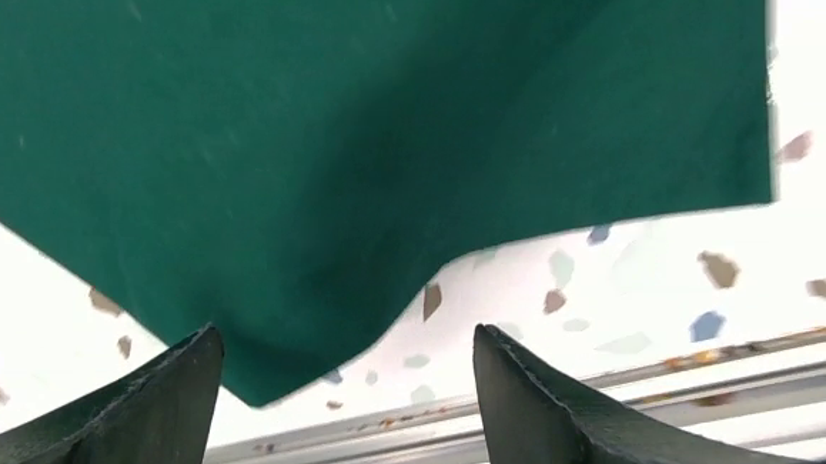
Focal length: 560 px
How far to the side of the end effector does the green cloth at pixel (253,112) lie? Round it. 3 centimetres left
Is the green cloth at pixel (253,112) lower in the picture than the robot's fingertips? no
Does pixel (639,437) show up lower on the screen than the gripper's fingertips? yes
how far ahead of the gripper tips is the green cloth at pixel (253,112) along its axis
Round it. 6 centimetres
